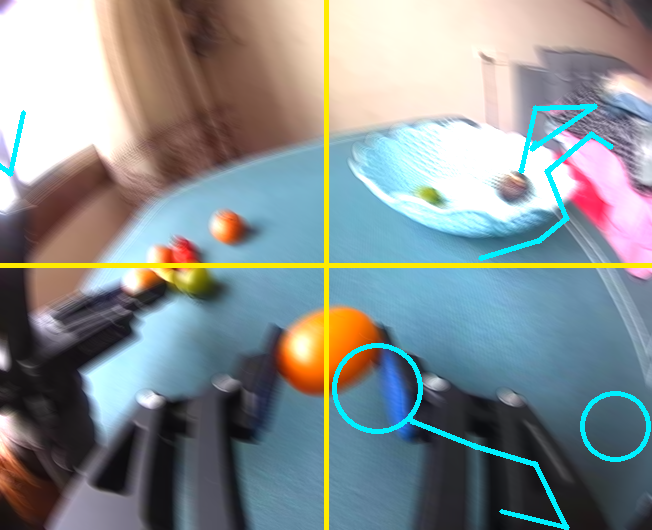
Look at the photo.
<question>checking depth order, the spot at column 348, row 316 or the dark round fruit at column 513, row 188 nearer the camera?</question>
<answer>The spot at column 348, row 316</answer>
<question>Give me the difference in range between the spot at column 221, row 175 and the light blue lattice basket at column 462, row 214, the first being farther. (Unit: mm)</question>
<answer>Around 390 millimetres</answer>
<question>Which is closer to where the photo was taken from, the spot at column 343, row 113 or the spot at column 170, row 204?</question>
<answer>The spot at column 170, row 204</answer>
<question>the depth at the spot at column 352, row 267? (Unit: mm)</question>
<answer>Around 227 millimetres</answer>
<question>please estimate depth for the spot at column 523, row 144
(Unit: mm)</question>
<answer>Around 219 millimetres</answer>
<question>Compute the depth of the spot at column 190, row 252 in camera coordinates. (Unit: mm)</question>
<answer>Around 288 millimetres</answer>
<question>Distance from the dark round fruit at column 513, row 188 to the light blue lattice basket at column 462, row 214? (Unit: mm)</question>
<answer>Around 120 millimetres</answer>
